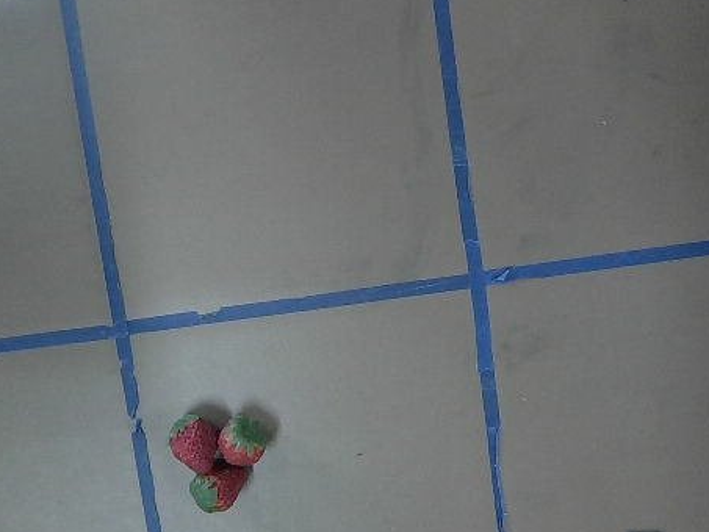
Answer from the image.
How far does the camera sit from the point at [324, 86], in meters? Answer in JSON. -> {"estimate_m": 0.479}
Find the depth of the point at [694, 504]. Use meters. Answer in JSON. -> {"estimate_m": 0.491}
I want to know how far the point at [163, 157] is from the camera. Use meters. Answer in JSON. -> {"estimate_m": 0.485}
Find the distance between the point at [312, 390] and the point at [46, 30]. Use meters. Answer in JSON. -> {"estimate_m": 0.297}
